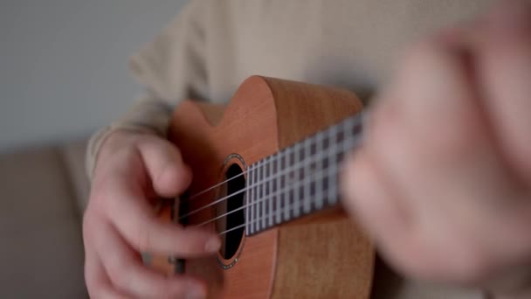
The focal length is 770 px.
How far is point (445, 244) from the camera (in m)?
0.303
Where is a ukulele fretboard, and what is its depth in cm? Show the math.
Location: (299, 177)
Opposite edges: (245, 222), (362, 116)
Size in the image = √((362 − 245)² + (222 − 116)²) = 158 px
True size ≈ 7.8 cm
Depth = focal length × true size ÷ size in the image = 770 × 7.8 ÷ 158 = 38.0 cm
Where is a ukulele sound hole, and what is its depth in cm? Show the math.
Location: (231, 212)
Opposite edges: (228, 259), (235, 163)
Size in the image = √((235 − 228)² + (259 − 163)²) = 96 px
True size ≈ 6.0 cm
Depth = focal length × true size ÷ size in the image = 770 × 6.0 ÷ 96 = 48.1 cm
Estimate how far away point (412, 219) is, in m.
0.312
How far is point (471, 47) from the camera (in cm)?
29.6
